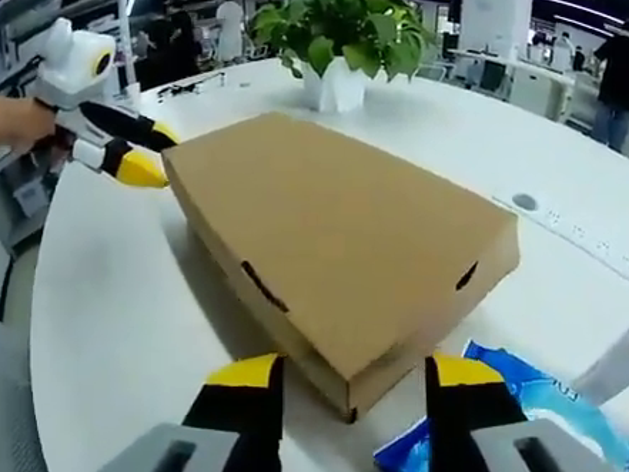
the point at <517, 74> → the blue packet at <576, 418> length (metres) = 3.095
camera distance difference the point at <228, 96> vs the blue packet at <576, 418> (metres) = 0.741
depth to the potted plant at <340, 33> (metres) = 0.469
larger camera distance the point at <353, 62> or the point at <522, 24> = point at <522, 24>
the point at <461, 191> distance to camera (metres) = 0.179
